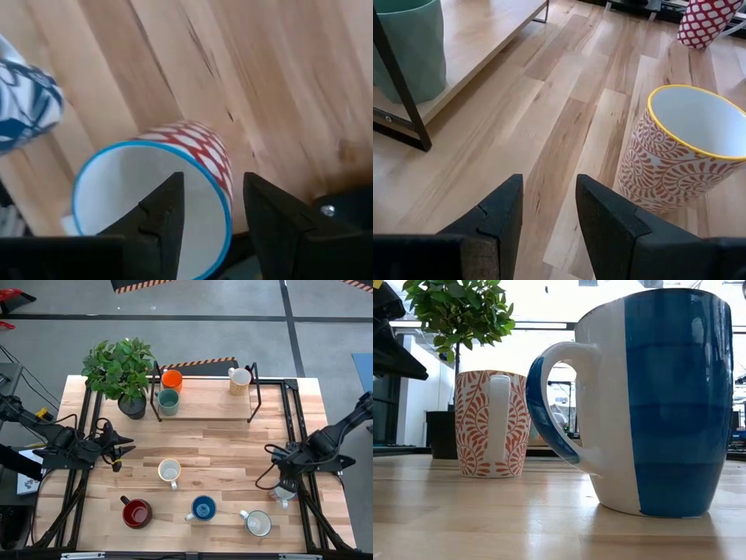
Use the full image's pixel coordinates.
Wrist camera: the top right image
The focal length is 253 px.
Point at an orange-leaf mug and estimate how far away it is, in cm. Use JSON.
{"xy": [684, 148], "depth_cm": 17.7}
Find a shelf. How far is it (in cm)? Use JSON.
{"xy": [481, 47], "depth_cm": 36.0}
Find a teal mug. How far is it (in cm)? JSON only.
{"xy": [396, 39], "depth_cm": 21.1}
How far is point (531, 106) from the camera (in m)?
0.350
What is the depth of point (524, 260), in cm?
21.5
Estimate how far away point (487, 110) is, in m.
0.336
